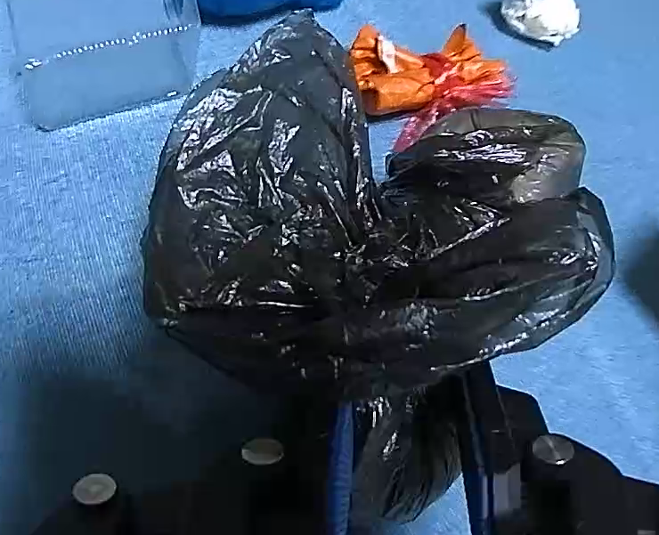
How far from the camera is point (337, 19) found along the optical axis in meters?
0.266

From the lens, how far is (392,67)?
0.731 ft

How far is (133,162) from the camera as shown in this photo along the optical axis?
19.5 centimetres

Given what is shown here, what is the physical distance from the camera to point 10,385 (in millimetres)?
146

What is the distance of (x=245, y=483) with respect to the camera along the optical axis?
77mm

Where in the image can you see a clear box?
(100, 46)

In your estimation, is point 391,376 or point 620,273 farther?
point 620,273

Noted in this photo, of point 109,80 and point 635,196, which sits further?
point 635,196

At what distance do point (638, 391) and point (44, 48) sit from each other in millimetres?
296

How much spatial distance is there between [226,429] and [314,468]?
0.264 feet

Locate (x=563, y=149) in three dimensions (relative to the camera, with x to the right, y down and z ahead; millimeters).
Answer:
(49, -24, 105)

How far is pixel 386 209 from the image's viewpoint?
10.8cm

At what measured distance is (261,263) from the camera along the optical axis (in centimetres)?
10.2

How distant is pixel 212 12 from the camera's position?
237 mm

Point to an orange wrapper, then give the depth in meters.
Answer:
[425,68], 0.227 meters

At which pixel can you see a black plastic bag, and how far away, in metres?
(362, 239), 0.105 metres

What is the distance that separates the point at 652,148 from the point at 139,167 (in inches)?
10.47

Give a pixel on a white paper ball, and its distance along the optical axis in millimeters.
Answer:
[541,3], 270 millimeters

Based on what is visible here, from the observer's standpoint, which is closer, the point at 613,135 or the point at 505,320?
the point at 505,320

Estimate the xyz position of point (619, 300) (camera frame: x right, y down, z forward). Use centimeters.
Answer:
(12.0, 1.6, 20.6)

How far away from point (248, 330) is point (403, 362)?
0.093 ft
